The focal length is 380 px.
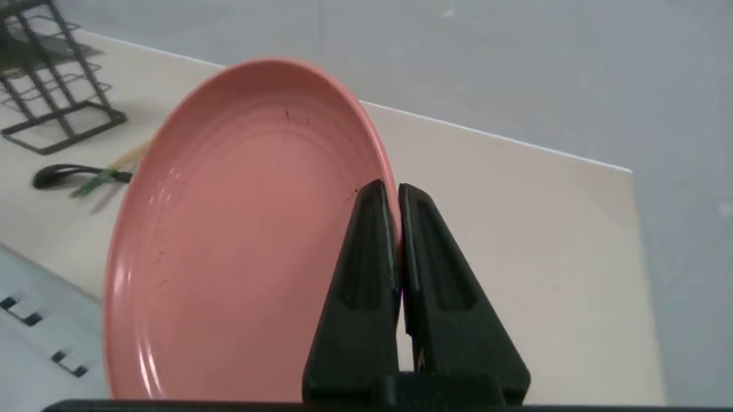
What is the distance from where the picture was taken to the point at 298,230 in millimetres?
157

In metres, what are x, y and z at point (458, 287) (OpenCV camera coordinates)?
(0.022, 0.020, 0.086)

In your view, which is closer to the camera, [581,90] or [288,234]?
[288,234]

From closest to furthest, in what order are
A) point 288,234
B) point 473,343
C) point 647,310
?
point 473,343 < point 288,234 < point 647,310

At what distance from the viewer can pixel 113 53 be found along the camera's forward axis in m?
0.976

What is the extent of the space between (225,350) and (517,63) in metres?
0.648

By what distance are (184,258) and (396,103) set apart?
64.8cm

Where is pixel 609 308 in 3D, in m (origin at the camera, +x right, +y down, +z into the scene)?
(0.299, 0.129, 0.448)

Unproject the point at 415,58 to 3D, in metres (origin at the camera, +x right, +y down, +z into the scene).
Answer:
(0.096, -0.274, 0.705)

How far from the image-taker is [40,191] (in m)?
0.524

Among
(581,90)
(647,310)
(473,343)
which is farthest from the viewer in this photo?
(581,90)

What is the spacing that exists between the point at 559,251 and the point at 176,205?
505mm

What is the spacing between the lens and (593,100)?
616 millimetres

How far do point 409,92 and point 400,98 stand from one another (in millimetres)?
25

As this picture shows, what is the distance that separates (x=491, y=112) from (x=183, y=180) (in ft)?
2.044

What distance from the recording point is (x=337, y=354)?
2.72 inches

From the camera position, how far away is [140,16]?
3.116 ft

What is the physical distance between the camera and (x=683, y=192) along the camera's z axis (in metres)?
0.636

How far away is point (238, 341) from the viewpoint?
0.161 m

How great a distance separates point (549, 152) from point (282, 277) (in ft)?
2.202

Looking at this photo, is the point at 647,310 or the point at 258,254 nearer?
the point at 258,254

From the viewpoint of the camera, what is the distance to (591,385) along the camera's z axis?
1.215 feet

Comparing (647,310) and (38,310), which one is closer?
(647,310)
